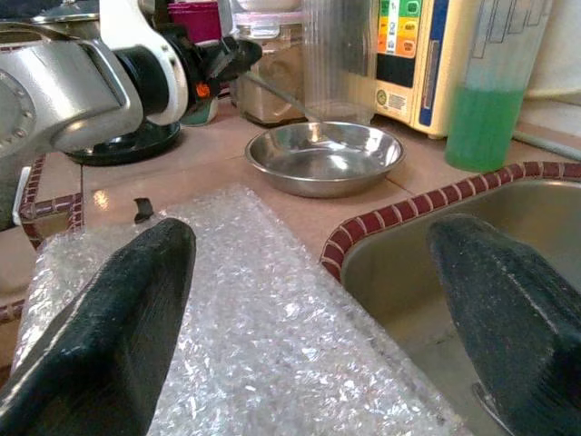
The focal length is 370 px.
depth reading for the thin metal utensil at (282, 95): 0.483m
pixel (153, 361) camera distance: 0.069m
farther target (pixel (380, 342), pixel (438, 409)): Pixel (380, 342)
